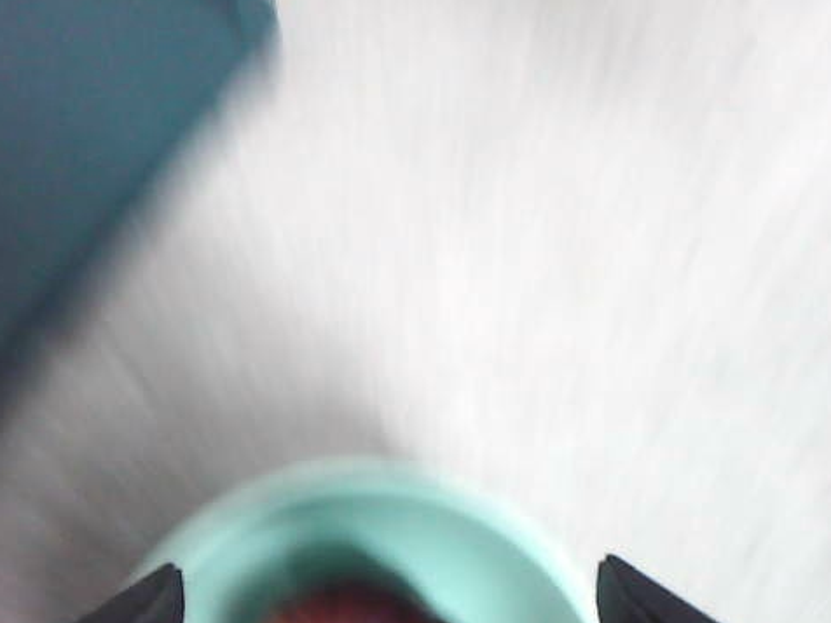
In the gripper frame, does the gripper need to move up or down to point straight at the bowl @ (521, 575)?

down

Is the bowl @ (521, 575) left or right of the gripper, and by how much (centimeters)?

3.2 cm to the right

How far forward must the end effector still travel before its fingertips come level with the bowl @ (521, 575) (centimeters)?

6.9 cm

